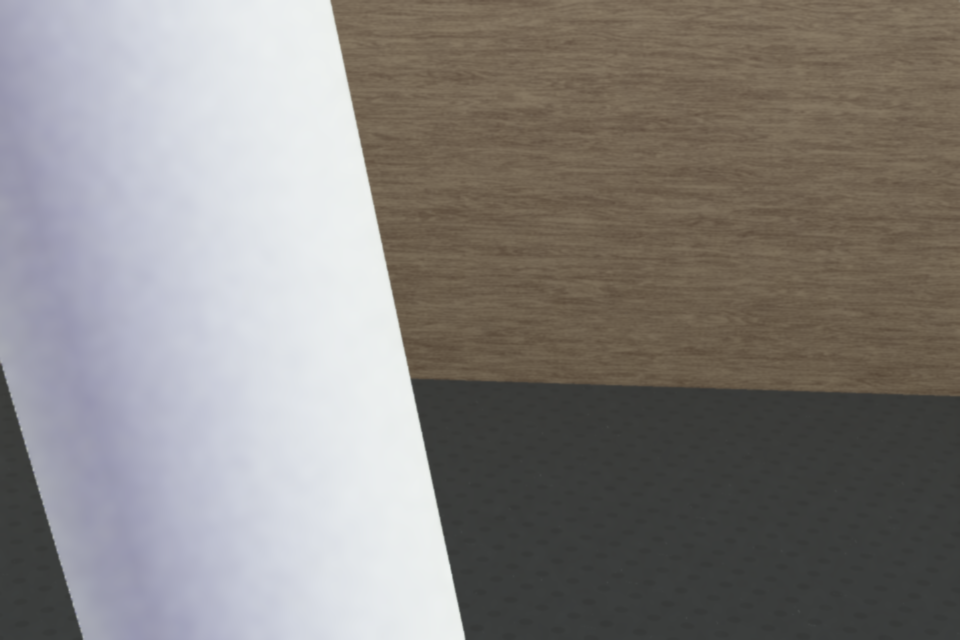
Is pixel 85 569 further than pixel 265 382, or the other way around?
pixel 85 569

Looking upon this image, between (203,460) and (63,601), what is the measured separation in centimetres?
232.6

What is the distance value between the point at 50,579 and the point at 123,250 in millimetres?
2417

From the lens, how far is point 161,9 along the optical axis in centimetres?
28.6

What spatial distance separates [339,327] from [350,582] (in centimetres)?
5.1

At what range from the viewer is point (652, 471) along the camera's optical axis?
305.2 cm

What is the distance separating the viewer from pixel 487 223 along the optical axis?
343.4 centimetres

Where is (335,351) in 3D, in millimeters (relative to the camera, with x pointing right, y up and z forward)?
(-27, -6, 318)

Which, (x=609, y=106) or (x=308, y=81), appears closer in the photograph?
(x=308, y=81)

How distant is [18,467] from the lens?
119.82 inches

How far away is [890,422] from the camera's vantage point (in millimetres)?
3310

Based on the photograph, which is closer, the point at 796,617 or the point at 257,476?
the point at 257,476

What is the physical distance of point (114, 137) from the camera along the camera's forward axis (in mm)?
290

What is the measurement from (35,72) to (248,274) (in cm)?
5.1

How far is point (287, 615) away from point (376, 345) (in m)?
0.055

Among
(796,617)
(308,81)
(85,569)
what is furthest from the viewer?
(796,617)

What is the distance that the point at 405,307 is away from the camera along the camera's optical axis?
11.476 feet

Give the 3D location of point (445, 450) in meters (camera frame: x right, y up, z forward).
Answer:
(-0.064, -0.243, 3.143)

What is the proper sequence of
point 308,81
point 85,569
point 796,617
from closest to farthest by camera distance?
point 308,81
point 85,569
point 796,617

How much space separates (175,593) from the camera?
12.62 inches

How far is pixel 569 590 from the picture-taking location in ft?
8.467

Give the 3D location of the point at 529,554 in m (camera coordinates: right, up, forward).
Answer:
(0.079, -0.376, 2.705)

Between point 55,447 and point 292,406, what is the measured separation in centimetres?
4.7
